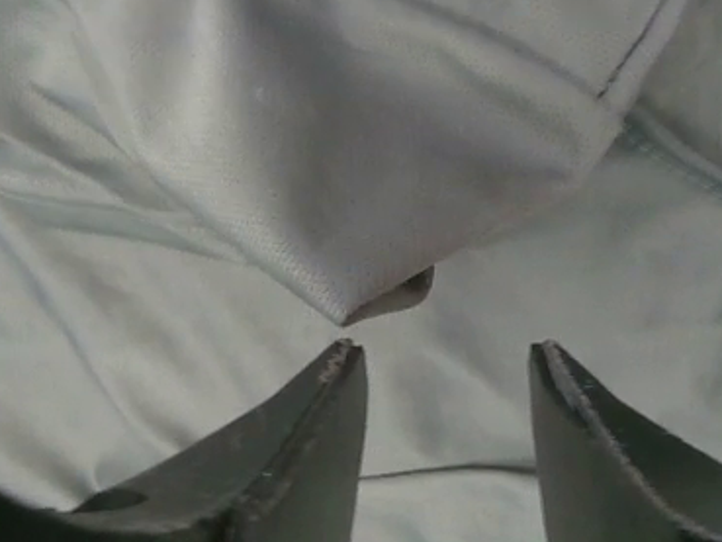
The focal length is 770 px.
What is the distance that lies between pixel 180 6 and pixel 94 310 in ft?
0.353

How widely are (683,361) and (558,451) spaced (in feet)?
0.387

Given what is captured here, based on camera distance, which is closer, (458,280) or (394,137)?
(394,137)

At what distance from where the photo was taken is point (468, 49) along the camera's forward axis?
182 millimetres

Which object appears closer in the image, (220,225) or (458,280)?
(220,225)

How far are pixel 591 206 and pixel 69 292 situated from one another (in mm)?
162

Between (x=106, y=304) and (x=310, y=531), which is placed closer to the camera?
(x=310, y=531)

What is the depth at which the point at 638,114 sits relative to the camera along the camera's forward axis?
7.05 inches

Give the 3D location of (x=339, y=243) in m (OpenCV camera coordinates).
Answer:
(-0.004, -0.006, 0.163)

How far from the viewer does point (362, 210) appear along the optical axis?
6.60 inches

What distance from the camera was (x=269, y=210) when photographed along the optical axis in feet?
0.533

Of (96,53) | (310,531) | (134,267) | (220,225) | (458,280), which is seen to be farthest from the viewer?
(134,267)

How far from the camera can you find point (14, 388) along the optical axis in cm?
28.2

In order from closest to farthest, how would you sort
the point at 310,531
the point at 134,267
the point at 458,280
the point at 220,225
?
the point at 310,531
the point at 220,225
the point at 458,280
the point at 134,267

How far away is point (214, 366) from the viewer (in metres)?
0.254

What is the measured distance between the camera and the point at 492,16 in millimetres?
178

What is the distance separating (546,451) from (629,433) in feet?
0.097

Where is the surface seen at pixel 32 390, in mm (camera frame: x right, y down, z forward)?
(-112, 41, 280)

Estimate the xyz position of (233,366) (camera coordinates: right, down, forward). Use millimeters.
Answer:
(-40, 30, 252)

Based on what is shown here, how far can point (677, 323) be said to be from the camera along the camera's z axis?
0.665 ft

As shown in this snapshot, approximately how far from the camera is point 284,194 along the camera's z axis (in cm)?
16.4

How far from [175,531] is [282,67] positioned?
13.8 cm

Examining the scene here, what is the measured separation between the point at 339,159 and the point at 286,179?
0.013 metres
